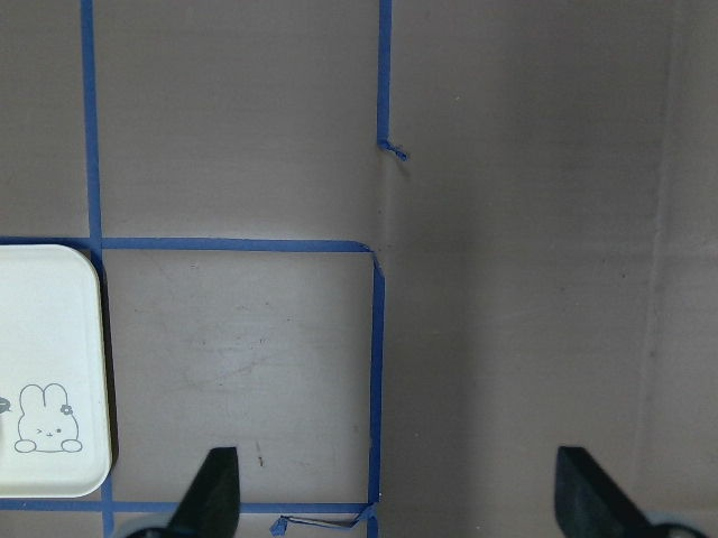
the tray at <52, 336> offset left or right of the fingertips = Left: 281mm.
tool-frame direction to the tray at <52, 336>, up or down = Down.
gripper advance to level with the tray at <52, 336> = 282mm.
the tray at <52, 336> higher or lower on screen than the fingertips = Higher.
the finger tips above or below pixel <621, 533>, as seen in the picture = Above.
